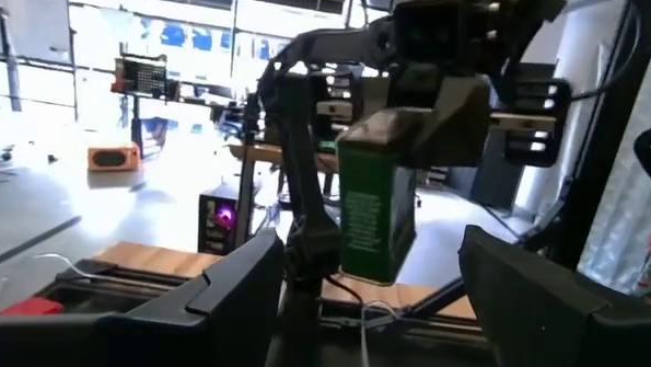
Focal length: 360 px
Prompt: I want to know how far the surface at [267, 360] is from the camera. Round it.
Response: 48 cm

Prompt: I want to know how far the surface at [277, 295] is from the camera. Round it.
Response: 10 cm

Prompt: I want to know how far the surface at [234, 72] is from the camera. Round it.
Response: 390 cm

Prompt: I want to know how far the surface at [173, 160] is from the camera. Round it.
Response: 445 cm

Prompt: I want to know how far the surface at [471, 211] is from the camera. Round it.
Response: 401 cm

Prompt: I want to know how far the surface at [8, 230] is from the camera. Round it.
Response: 246 cm

